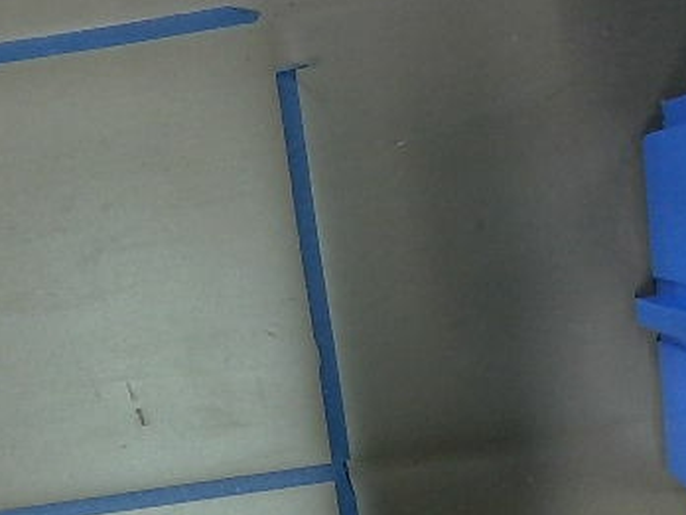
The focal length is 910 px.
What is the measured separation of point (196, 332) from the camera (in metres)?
0.470

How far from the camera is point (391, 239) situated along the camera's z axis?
1.537 feet

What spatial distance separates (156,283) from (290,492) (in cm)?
13.1

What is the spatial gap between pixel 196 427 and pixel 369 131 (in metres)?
0.177

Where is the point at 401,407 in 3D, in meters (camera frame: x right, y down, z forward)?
(0.030, 0.078, 0.473)

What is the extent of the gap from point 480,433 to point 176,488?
0.535ft

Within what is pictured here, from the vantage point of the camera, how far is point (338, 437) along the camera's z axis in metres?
0.474

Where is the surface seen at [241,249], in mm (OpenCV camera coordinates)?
(-52, -4, 468)

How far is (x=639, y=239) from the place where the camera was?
1.541 feet

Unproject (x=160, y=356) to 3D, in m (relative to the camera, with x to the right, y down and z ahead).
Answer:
(-0.095, 0.051, 0.471)

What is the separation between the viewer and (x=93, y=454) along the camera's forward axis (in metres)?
0.473

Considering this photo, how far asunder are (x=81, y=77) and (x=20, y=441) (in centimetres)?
19.2

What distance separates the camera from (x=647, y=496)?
0.477m

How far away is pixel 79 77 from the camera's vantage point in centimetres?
46.2

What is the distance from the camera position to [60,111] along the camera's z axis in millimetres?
463

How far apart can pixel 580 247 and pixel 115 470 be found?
0.881ft

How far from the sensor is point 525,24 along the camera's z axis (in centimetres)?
46.3

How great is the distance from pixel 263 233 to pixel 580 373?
0.179m
